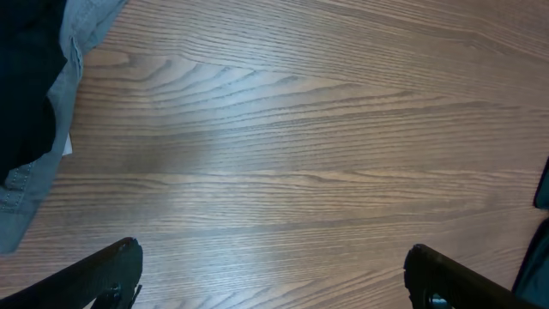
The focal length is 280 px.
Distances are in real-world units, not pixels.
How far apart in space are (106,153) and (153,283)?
16.1 cm

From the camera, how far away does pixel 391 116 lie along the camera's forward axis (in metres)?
0.404

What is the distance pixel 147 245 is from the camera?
31.4 cm

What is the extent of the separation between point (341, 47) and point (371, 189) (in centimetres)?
20.5

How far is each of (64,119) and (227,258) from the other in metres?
0.232

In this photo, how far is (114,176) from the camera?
11.42 inches

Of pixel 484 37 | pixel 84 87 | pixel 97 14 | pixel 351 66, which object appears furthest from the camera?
pixel 484 37

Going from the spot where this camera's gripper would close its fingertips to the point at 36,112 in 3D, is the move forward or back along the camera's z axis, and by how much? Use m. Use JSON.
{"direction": "forward", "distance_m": 0.095}

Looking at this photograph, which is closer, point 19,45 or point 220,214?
point 19,45

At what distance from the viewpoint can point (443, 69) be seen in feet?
1.389

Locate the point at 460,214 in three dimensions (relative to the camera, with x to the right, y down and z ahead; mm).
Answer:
(333, 106, 498)

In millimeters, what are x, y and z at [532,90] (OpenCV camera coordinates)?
(473, -120, 509)

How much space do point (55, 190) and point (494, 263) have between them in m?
0.751

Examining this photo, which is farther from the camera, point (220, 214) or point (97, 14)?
point (220, 214)

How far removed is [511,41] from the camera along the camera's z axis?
0.466 metres

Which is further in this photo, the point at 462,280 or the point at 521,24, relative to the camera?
the point at 521,24

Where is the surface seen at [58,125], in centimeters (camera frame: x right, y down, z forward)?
(-17.7, -2.4, 22.5)

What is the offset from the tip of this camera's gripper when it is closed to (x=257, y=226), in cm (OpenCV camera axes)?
(-2.2, 5.7, 26.4)

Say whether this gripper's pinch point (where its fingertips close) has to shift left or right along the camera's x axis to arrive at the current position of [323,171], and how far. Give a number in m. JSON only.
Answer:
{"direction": "right", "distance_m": 0.066}

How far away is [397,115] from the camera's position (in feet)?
1.337

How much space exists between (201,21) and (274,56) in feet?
0.291

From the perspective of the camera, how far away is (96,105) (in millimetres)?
273

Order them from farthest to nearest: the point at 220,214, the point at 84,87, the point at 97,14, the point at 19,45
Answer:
the point at 220,214, the point at 84,87, the point at 97,14, the point at 19,45

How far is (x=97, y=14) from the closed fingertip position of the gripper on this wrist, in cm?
23.8

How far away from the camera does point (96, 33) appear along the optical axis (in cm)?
24.2

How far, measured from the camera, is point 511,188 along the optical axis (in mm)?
539

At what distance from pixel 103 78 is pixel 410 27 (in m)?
0.392
